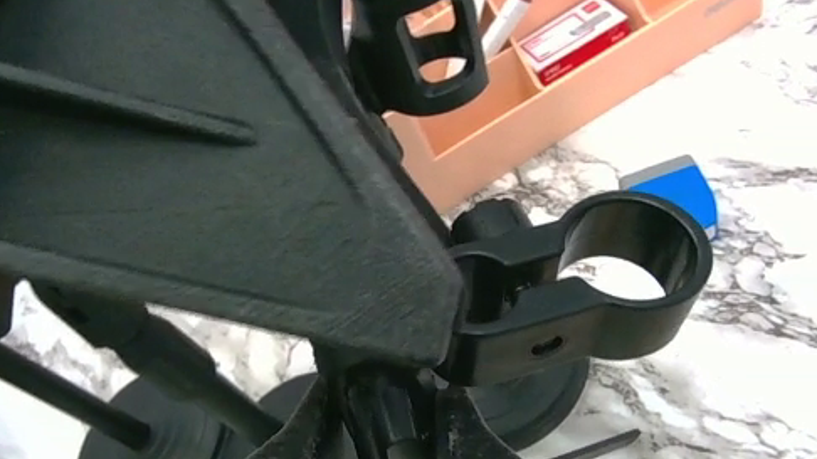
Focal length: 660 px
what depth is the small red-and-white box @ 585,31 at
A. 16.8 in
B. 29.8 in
A.
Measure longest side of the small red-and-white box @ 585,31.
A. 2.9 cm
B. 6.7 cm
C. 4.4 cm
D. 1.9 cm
B.
